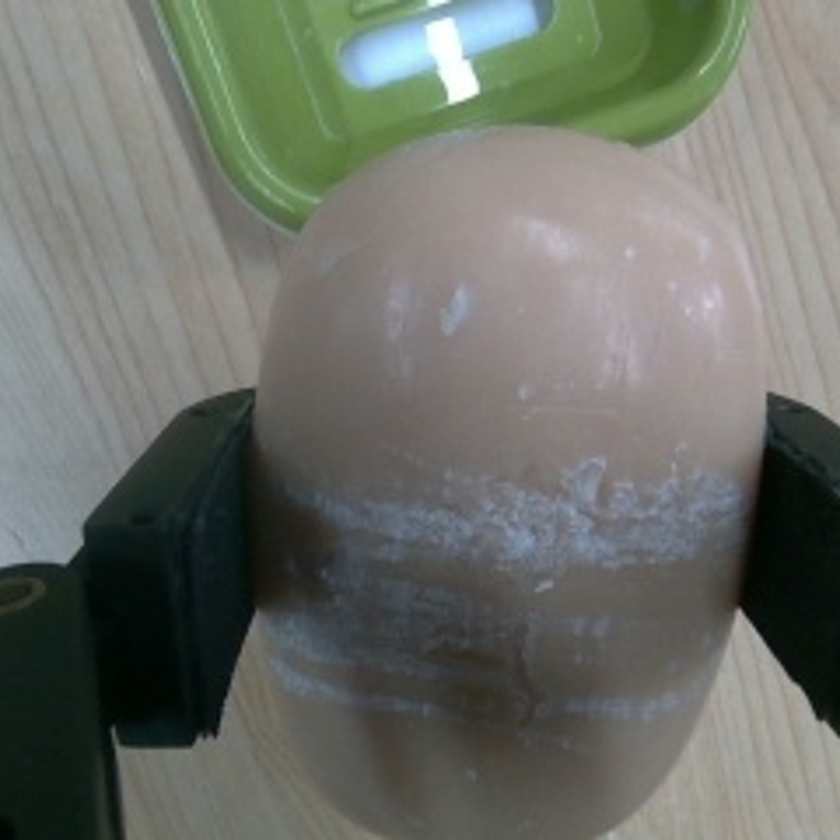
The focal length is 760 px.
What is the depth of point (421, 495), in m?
0.067
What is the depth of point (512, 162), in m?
0.067
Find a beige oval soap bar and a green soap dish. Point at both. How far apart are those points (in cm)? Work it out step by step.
Beige oval soap bar: pixel (505, 428), depth ≈ 6.5 cm
Green soap dish: pixel (327, 78), depth ≈ 14.1 cm
Gap across the image ≈ 6.9 cm
Depth gap = 14.1 - 6.5 = 7.6 cm
Straight-line distance = sqrt(gap across the image^2 + depth gap^2) = sqrt(6.9^2 + 7.6^2) = 10.3 cm
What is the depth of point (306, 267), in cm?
6.9
